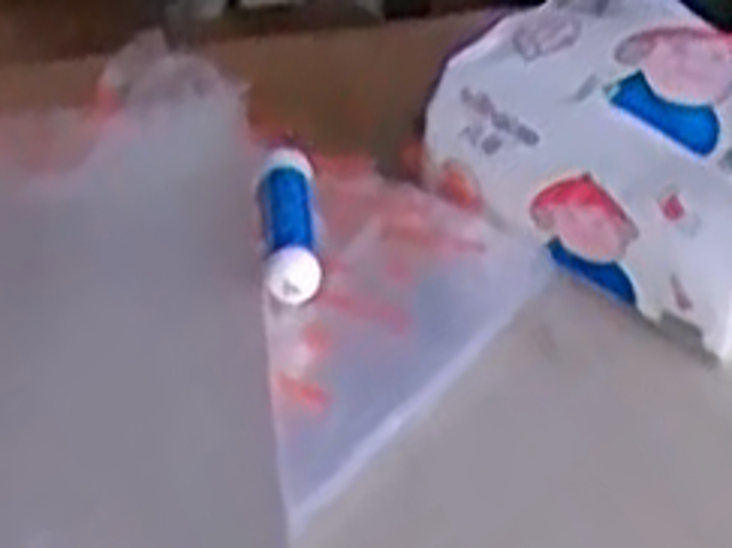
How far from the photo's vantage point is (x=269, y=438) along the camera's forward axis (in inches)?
21.52

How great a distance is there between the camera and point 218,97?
0.67 meters

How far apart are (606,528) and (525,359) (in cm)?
7.4

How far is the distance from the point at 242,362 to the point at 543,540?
9.4cm

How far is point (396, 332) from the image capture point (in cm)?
60.0

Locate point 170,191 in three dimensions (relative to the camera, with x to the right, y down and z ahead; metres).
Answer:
(-0.058, -0.025, 0.625)

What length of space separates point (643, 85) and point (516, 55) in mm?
42

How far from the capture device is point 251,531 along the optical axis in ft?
1.67

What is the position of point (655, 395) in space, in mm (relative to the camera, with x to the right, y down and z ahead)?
(83, 35, 611)

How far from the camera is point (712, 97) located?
625 millimetres

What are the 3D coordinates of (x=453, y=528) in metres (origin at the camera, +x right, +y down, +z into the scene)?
(0.022, 0.065, 0.545)

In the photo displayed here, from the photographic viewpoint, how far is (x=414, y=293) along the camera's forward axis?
619mm

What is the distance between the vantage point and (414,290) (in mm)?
619

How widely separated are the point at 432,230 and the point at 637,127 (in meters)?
0.07

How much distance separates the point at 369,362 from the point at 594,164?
101 mm

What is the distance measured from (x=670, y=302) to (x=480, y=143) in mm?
82

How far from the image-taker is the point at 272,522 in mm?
518

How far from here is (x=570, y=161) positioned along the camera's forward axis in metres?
0.64
